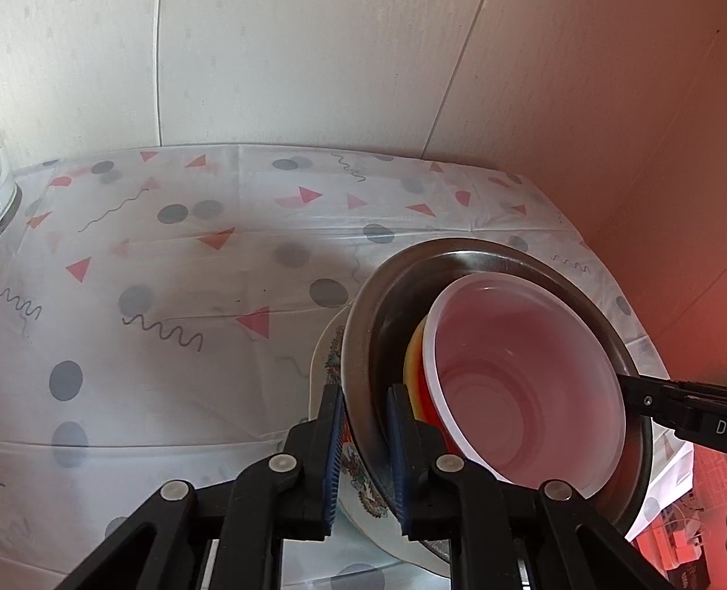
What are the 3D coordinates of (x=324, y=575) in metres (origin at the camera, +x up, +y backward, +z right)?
(-0.157, -0.151, -0.022)

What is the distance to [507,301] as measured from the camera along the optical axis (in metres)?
0.17

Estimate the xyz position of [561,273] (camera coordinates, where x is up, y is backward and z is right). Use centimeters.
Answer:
(2.8, -38.6, 24.2)

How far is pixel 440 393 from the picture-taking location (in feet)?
0.39

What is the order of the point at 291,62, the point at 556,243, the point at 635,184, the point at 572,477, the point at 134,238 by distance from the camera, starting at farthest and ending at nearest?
the point at 635,184 → the point at 556,243 → the point at 291,62 → the point at 134,238 → the point at 572,477

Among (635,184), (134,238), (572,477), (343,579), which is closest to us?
(572,477)

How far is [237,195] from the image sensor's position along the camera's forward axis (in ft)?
1.09

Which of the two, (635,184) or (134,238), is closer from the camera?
(134,238)

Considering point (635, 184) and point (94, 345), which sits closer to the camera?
point (94, 345)

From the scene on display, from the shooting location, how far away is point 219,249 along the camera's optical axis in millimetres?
283

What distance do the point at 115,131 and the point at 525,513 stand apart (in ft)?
1.65

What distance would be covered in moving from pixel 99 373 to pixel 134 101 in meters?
0.32

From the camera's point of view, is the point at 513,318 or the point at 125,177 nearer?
the point at 513,318

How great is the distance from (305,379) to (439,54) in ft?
1.46

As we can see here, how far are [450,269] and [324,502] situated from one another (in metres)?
0.14

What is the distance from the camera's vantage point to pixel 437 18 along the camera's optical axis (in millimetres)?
349

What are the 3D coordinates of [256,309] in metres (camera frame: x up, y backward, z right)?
(-0.011, -0.255, -0.080)

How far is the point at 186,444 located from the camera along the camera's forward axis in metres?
0.18

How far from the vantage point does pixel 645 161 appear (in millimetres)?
706

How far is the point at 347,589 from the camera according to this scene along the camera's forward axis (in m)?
0.15

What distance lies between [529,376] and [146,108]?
471mm

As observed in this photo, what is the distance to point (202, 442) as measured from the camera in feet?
0.61

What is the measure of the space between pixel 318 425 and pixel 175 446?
0.14 metres
